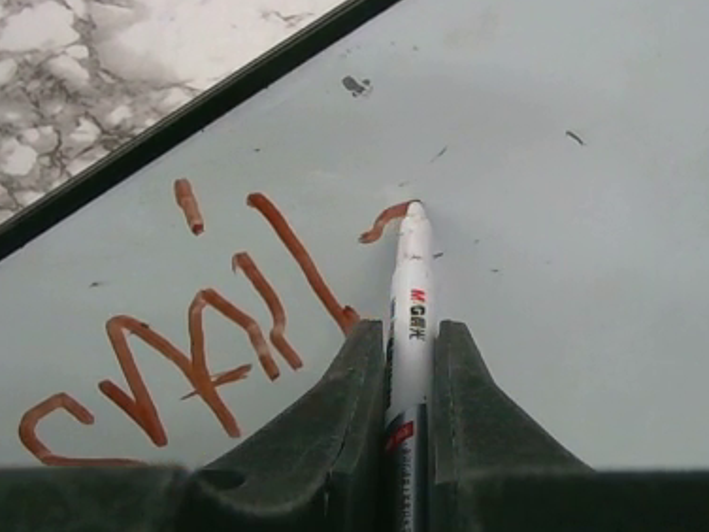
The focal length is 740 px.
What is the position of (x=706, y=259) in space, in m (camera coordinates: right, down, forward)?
(0.103, -0.002, 0.207)

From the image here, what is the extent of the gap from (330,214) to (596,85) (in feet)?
0.239

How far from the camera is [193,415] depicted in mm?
196

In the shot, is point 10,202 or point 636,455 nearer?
point 636,455

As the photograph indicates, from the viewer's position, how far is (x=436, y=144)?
0.176 meters

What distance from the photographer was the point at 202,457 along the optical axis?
202 mm

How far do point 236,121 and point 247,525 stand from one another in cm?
14.2

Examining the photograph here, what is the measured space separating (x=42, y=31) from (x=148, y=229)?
1.343 ft

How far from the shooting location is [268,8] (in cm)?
48.3

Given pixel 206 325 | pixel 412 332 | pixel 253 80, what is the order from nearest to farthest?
pixel 412 332 < pixel 253 80 < pixel 206 325

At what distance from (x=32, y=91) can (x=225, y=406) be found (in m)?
0.383

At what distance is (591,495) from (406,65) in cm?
14.6

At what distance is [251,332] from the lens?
7.50 inches

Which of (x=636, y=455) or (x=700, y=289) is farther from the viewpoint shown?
(x=636, y=455)

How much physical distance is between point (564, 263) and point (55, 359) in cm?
12.8

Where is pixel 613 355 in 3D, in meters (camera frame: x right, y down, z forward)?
(0.078, 0.027, 0.215)

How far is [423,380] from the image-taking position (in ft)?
0.367

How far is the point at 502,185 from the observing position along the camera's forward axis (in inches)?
7.24

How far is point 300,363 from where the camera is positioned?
0.646 feet

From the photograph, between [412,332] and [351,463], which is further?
[412,332]

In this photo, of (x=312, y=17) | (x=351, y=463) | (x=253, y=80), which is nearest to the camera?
(x=351, y=463)

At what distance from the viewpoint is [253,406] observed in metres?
0.199

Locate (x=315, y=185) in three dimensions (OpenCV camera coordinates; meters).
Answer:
(-0.009, -0.019, 0.177)
